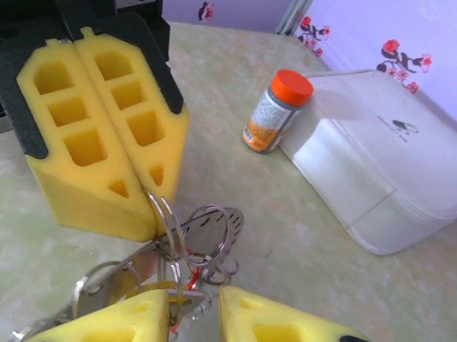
* **object width the orange-capped bottle:** 1.9 inches
* **the orange-capped bottle max extent:** 4.5 inches
* **estimated depth of the orange-capped bottle:** 15.7 inches
